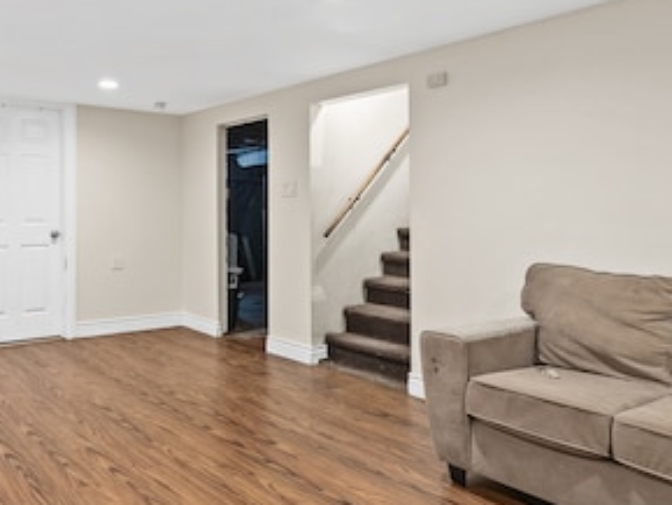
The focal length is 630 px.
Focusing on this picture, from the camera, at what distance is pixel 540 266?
3384 mm

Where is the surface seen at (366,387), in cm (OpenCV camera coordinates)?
(17, 90, 444)

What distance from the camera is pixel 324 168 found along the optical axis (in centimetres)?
510

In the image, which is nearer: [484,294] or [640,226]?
[640,226]

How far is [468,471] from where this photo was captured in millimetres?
2941

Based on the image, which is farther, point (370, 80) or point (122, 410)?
point (370, 80)

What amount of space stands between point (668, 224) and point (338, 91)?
92.9 inches

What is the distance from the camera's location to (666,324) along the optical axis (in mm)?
2952

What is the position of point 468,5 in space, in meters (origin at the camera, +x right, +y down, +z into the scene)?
(0.64, -1.25, 3.21)

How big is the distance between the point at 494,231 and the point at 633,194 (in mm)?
757

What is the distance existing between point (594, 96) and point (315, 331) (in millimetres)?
2644

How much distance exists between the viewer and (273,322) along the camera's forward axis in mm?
5340

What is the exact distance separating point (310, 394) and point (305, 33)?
7.51 ft

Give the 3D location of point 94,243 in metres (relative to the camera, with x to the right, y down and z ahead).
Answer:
(-2.33, -0.09, 5.75)

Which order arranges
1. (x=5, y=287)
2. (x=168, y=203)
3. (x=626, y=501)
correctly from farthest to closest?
(x=168, y=203) > (x=5, y=287) > (x=626, y=501)

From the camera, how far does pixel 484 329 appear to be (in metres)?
3.11

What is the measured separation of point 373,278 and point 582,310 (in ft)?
8.05

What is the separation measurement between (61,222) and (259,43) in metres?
3.01

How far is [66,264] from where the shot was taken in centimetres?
562

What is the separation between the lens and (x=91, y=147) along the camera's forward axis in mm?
5673

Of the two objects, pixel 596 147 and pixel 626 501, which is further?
pixel 596 147

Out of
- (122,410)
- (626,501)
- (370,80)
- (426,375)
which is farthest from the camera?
(370,80)

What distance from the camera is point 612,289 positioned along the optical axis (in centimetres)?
309
